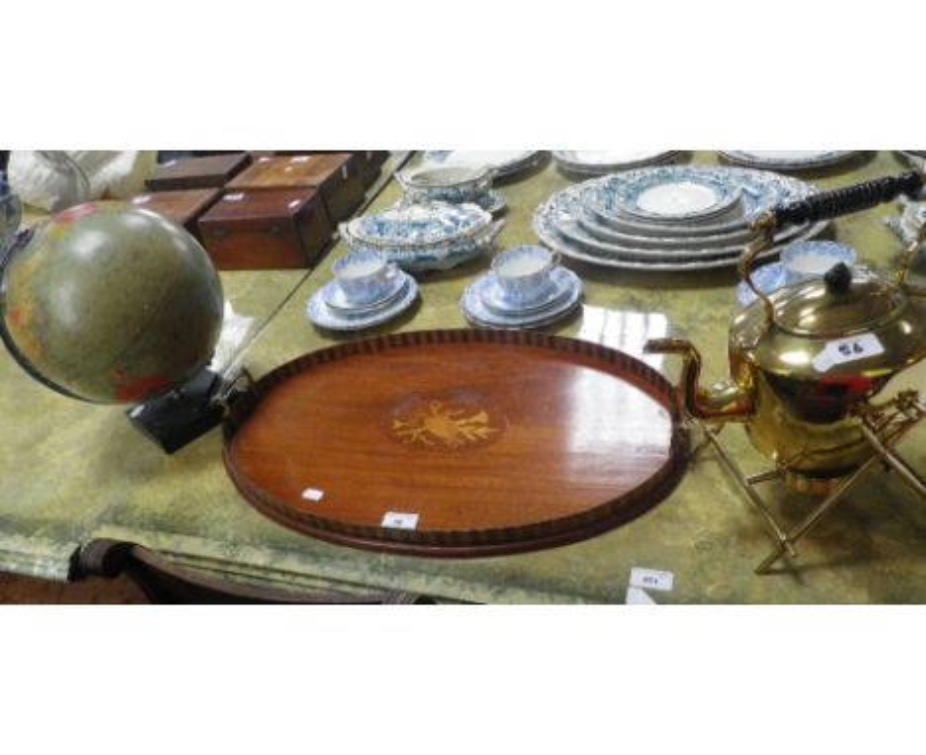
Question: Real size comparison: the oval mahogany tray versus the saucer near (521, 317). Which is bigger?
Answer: the oval mahogany tray

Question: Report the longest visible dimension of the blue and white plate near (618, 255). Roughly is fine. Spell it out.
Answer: forty-five centimetres

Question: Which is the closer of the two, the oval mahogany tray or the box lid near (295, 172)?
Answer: the oval mahogany tray

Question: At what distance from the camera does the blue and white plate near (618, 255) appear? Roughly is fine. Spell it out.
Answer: one hundred seventy centimetres

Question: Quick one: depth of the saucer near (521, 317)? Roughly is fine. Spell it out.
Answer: one hundred sixty-two centimetres

